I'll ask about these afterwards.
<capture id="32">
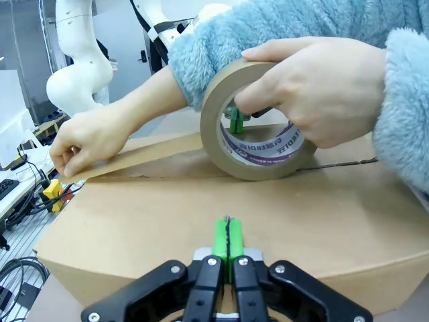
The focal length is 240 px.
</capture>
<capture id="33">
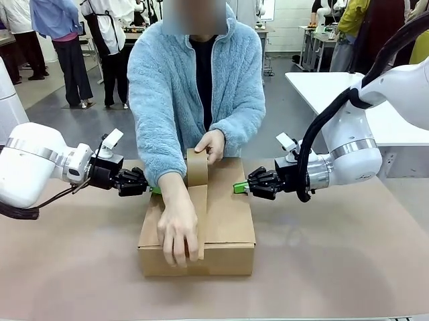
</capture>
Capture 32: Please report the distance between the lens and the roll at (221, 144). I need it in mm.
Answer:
~211 mm
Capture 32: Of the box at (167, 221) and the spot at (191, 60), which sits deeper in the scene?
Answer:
The spot at (191, 60)
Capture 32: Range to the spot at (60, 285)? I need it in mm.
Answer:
~246 mm
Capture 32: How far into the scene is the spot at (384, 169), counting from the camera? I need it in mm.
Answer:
~205 mm
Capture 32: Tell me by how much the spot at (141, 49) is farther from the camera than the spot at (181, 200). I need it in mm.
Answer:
~3227 mm
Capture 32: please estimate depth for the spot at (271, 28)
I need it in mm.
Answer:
~210 mm
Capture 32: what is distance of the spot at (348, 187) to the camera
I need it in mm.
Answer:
~193 mm
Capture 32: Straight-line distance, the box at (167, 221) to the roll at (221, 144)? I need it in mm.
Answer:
~81 mm
